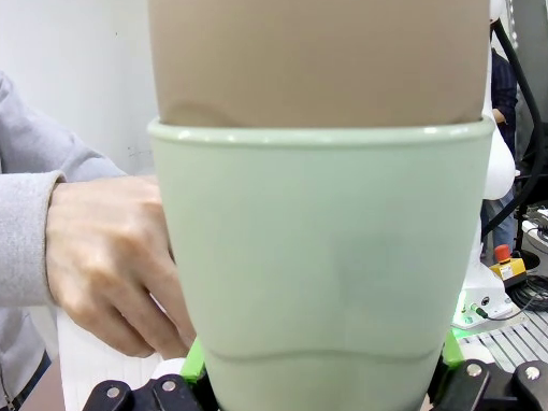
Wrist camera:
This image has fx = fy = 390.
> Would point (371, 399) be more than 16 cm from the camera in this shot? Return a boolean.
false
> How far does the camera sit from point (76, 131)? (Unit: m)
2.327 m or so.
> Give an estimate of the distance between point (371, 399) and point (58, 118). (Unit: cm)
I get 247.7 cm.
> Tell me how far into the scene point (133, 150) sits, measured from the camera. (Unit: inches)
The camera is 130.4 in from point (133, 150).
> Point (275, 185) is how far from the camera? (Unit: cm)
Around 6.3 cm.
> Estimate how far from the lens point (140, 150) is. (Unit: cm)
It's about 332.9 cm away.
